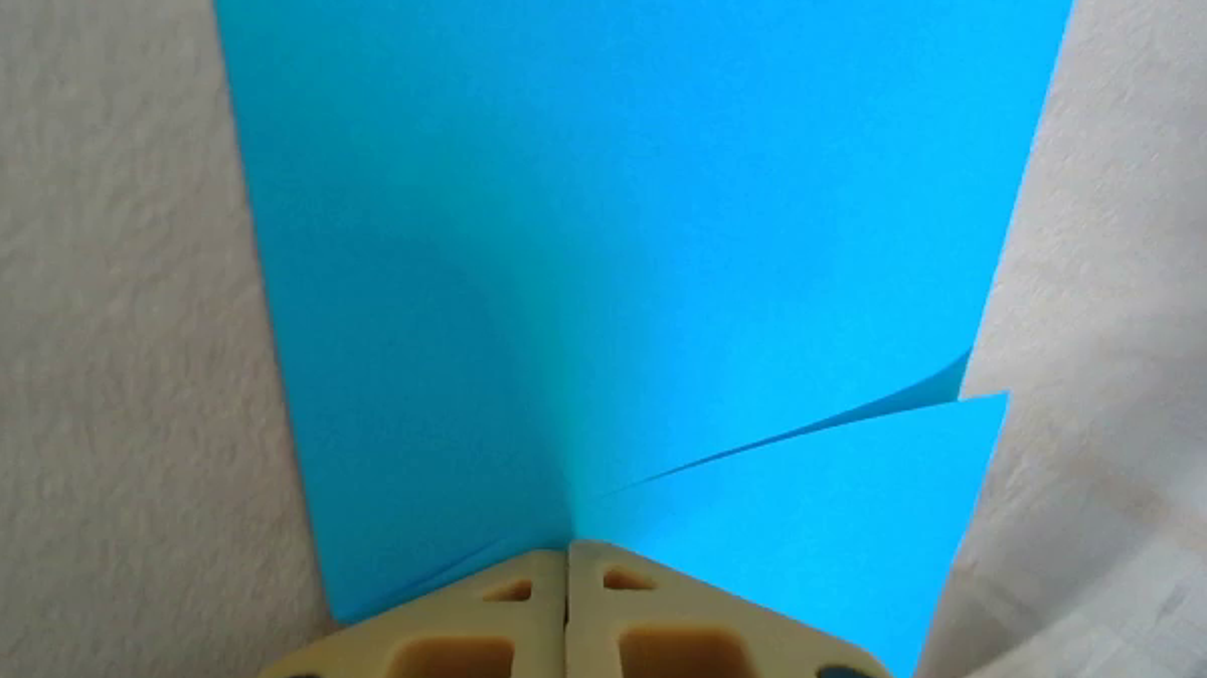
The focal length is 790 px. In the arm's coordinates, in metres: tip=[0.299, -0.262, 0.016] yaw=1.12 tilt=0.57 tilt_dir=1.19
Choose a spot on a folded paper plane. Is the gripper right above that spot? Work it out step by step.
Folded paper plane: at (644, 117)
Spot straight below the gripper: (559, 576)
Offset right in the picture ≈ 0.008 m
Offset up in the picture ≈ 0.054 m
Picture right, in the arm's axes = (cos(yaw), sin(yaw)) = (cos(1.12), sin(1.12)) = (0.436, 0.900)
Picture up, in the arm's axes = (-sin(yaw), cos(yaw)) = (-0.900, 0.436)
Move = offset right × picture right + offset up × picture up = 0.008 × (0.436, 0.900) + 0.054 × (-0.900, 0.436) = (-0.045, 0.031) m
New position = tip + move = (0.299, -0.262) + (-0.045, 0.031) = (0.254, -0.231) m
Length of the move = √((-0.045)² + 0.031²) = 0.055 m
Lined up (within 0.02 m)? 0.055 ≥ 0.02, so no
